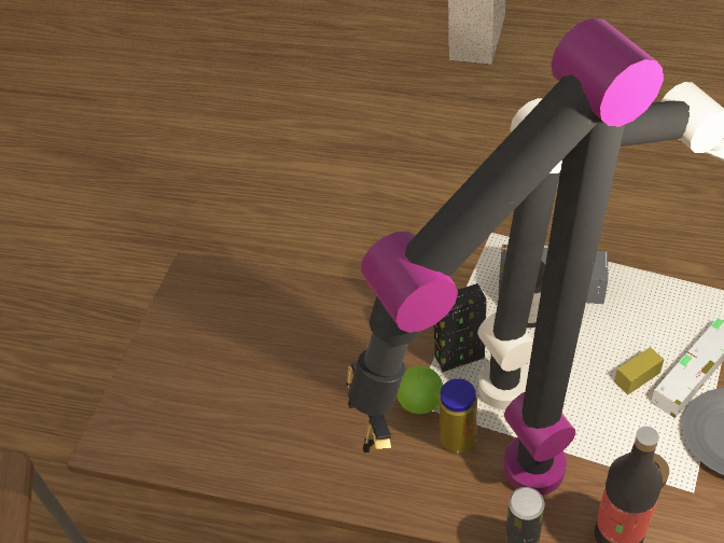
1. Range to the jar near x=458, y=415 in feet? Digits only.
4.8
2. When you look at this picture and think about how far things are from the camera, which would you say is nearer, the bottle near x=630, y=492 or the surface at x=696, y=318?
bottle near x=630, y=492
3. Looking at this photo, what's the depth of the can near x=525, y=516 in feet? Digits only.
4.4
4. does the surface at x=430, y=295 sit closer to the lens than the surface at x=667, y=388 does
yes
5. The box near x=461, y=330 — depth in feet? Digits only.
5.2
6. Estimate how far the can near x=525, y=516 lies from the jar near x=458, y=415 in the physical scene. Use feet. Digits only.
0.7
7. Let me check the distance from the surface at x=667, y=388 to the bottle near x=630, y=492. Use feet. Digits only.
1.1
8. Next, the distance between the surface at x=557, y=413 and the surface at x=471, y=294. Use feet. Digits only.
0.9
